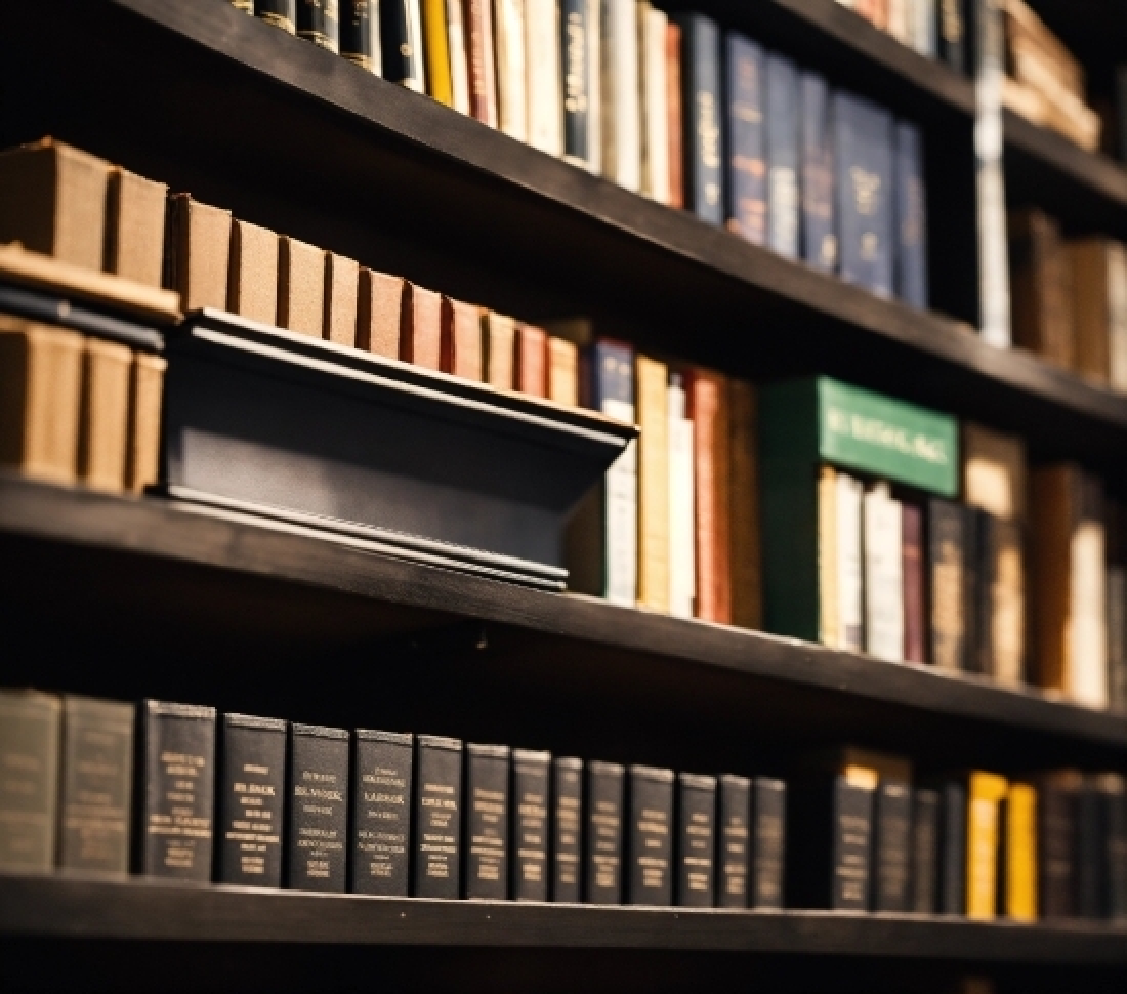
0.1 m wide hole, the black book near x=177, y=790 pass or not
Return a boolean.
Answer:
True
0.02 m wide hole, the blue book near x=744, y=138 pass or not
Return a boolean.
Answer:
False
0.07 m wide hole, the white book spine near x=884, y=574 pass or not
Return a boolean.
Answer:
True
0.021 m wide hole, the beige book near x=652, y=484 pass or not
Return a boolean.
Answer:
False
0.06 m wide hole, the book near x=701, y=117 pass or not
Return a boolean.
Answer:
True
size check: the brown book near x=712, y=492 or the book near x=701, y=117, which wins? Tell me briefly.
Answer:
The brown book, at its longest.
